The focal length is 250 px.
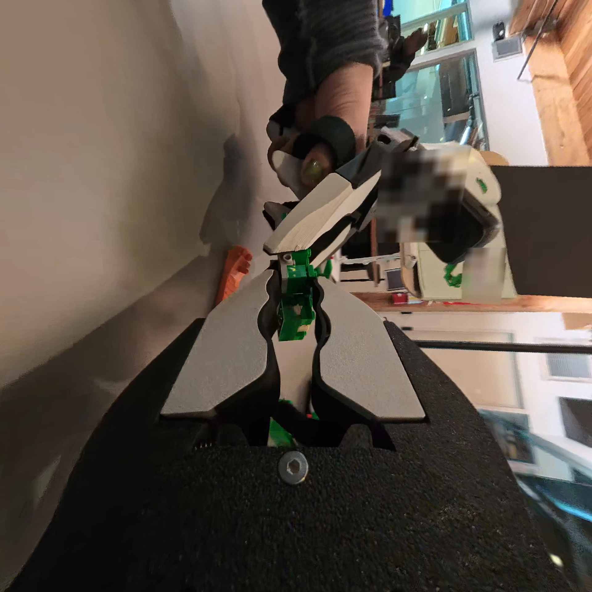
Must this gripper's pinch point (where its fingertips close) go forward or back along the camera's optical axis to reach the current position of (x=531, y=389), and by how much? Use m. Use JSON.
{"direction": "forward", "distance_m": 2.870}

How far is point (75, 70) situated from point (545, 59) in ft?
20.505

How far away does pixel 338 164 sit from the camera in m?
0.143

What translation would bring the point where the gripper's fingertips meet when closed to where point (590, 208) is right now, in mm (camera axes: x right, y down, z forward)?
(592, -167, 357)

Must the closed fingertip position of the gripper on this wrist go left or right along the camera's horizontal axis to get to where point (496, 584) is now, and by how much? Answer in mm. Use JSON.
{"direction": "right", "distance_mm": 30}

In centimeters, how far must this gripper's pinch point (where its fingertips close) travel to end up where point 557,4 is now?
643.4

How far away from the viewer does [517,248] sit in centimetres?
48.9

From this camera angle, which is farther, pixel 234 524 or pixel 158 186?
pixel 158 186

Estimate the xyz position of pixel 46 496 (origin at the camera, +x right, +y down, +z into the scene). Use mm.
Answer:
(-83, 66, 82)

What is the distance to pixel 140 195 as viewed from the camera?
0.117 m

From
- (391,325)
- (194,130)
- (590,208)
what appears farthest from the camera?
(590,208)

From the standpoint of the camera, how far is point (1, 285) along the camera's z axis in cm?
7.4

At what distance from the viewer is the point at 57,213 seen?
0.087 metres

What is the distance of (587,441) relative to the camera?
2.549 meters

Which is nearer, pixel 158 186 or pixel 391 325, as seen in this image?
pixel 391 325

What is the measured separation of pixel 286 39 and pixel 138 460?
0.241 meters

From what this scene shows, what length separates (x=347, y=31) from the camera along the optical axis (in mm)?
155

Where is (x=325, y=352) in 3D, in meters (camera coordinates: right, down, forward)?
(0.009, 0.018, 0.080)

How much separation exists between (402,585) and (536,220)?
68.7cm

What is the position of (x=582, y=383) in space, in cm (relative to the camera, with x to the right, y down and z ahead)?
(330.8, 100.8, 286.4)

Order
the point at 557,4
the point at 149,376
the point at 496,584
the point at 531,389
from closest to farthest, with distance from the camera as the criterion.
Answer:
the point at 496,584
the point at 149,376
the point at 531,389
the point at 557,4

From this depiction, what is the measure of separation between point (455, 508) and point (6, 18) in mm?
171

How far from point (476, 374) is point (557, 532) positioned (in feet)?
6.060

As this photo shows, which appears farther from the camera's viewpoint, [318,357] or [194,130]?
[194,130]

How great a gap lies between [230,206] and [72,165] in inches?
4.06

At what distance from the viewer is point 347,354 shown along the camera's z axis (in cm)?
8.0

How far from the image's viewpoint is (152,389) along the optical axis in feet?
0.223
